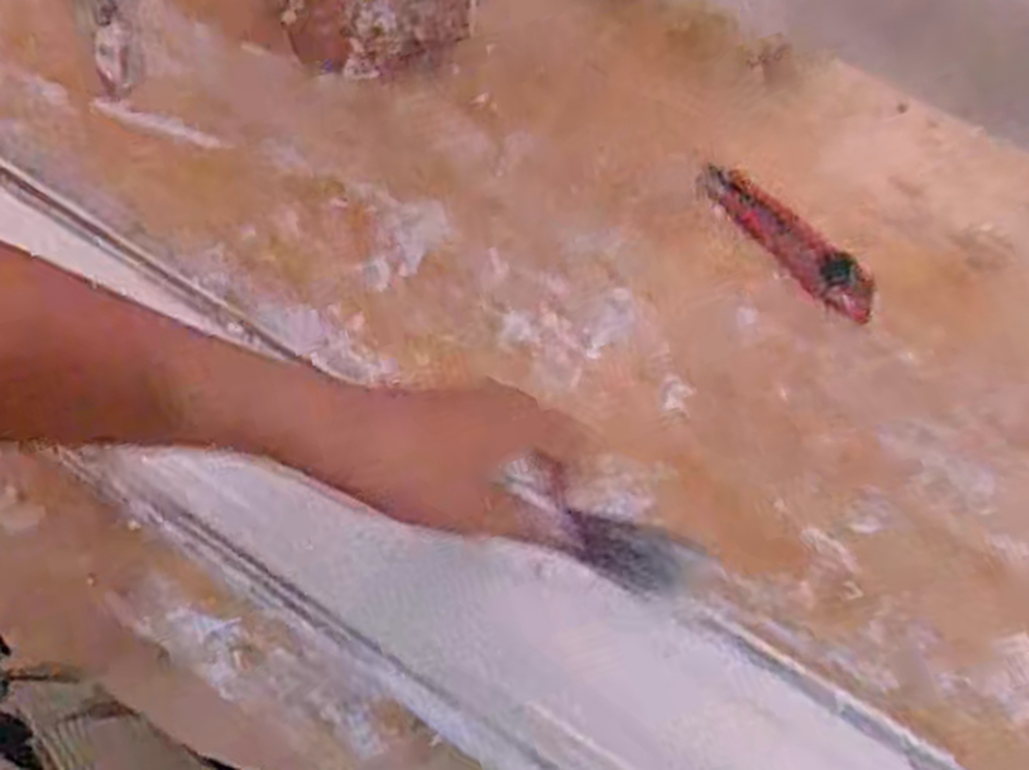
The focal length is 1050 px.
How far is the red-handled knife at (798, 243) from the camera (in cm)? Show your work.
Edge pixels: (701, 178), (873, 306)
True size parallel to the image plane ≈ 14.4 cm
Size in pixels = √((873 - 701)² + (306 - 178)²) = 214 px
Depth = focal length · true size / size in pixels = 1050 · 14.4 / 214 = 70.7 cm
